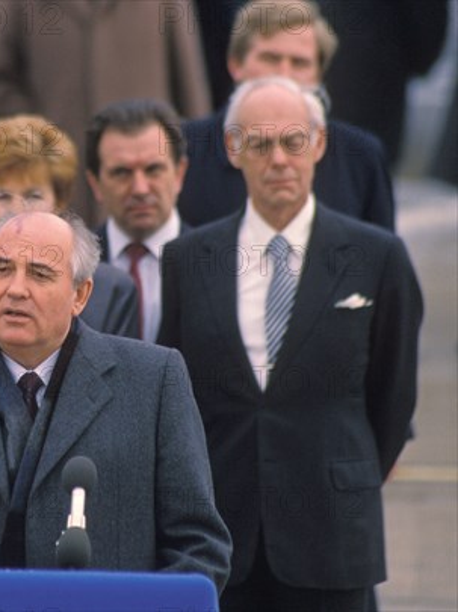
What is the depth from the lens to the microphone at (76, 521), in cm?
945.7
